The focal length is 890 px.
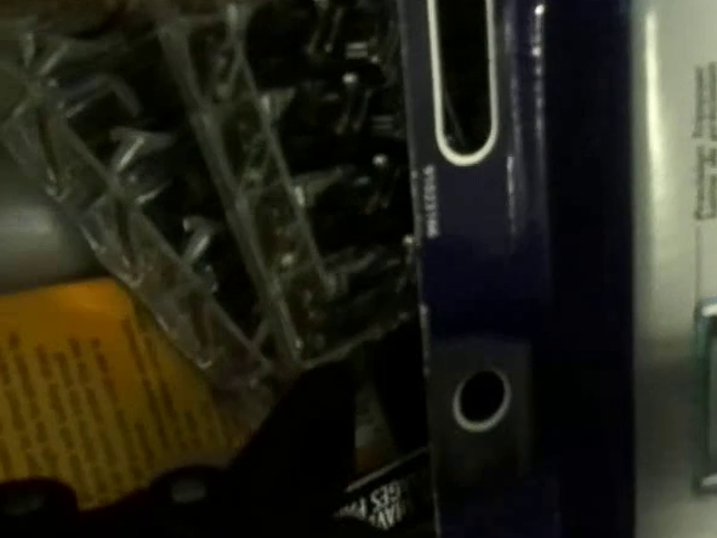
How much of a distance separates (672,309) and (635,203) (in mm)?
19

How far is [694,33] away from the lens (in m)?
0.130

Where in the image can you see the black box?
[392, 496]

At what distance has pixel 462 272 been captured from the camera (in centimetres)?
13.4

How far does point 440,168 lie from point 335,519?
0.055 m

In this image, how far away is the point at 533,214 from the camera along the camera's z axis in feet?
0.450

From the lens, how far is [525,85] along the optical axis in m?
0.133

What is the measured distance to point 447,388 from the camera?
5.37 inches

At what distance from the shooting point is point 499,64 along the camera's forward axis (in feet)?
0.430

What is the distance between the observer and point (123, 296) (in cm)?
14.2

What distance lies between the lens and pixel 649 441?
5.58 inches

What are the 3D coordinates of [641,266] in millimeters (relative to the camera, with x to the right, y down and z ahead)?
(43, 0, 134)

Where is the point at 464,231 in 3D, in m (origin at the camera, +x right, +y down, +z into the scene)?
(0.016, -0.006, 0.133)

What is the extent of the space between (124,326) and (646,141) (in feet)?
0.279

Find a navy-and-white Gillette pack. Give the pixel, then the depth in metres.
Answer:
(528, 269), 0.138 metres
